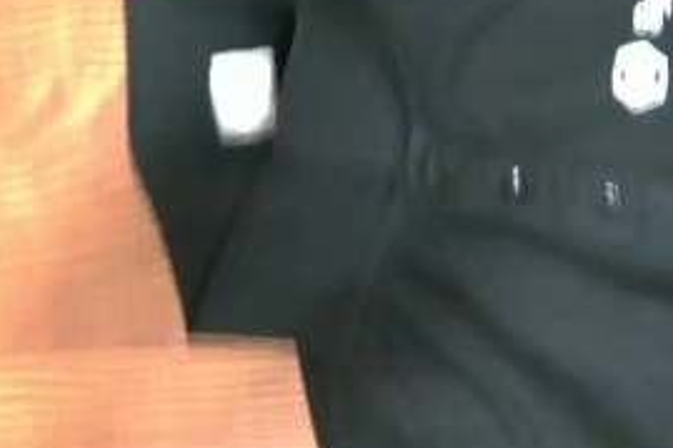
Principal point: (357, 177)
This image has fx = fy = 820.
In the camera's frame, with x forward, y right, z up, what is the (x, y, z) position of the white tag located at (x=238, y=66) in m? Answer: (0.353, -0.051, 0.048)
